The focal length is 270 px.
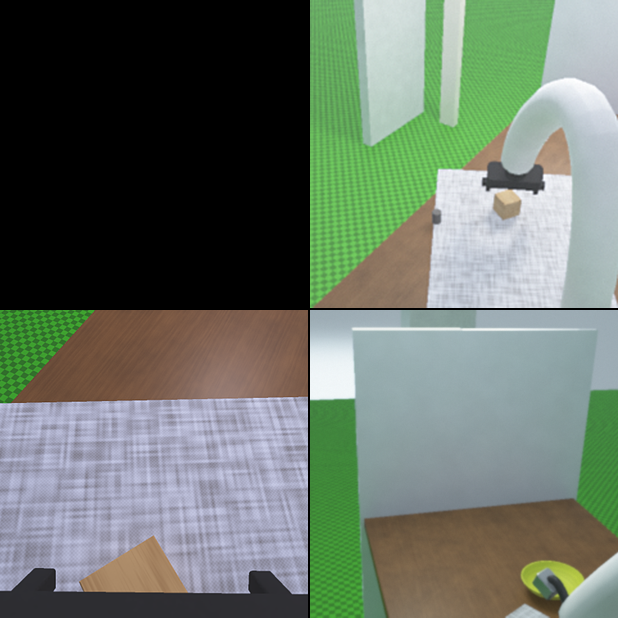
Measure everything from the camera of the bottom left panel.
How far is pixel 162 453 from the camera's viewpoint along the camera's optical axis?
25.4 cm

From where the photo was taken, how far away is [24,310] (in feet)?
3.896

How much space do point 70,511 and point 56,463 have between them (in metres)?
0.046

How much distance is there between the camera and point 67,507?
0.229 metres

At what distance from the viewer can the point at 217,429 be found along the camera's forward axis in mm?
267

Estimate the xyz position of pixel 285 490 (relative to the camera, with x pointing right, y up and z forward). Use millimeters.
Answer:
(117, -23, 243)

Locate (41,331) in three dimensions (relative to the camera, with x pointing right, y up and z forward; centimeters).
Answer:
(-46.3, 54.7, 114.0)

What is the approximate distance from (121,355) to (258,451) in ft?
0.583

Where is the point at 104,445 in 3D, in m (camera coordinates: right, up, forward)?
(-0.046, 0.018, 0.255)

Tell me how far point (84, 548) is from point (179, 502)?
0.085 m

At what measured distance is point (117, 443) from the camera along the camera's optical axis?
256 mm

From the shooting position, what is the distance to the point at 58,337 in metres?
1.130

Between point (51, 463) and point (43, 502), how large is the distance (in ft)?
0.116

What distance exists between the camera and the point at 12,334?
112.8 cm

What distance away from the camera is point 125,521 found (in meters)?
0.227

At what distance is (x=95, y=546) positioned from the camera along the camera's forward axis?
218mm
